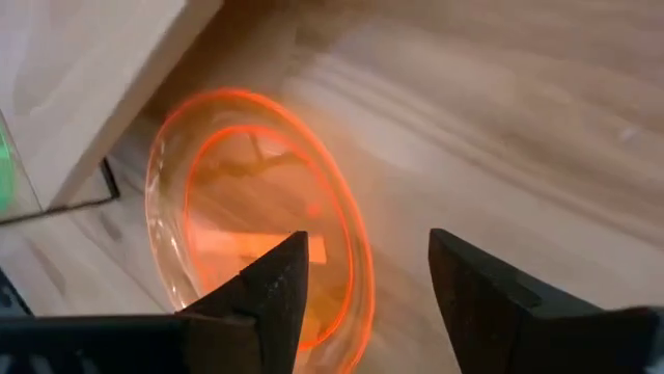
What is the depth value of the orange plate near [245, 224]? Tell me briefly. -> Somewhere near 186mm.
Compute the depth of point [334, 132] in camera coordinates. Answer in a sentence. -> Point [334, 132] sits about 143mm away.
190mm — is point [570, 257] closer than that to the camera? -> Yes.
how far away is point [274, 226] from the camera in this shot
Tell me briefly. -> Approximately 174mm.
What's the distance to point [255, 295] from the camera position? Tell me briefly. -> Somewhere near 65mm.
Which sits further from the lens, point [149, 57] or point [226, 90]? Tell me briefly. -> Point [226, 90], I'd say.
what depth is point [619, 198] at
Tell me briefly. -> Maybe 97mm.
